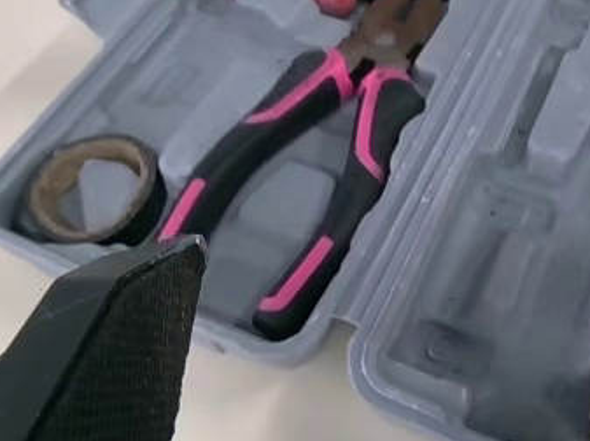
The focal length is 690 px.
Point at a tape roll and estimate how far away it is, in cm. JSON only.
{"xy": [56, 175], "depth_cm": 22.6}
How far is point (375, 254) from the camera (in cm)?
19.9
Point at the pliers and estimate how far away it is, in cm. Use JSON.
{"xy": [368, 67], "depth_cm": 24.6}
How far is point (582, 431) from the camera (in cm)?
17.9
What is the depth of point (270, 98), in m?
0.235
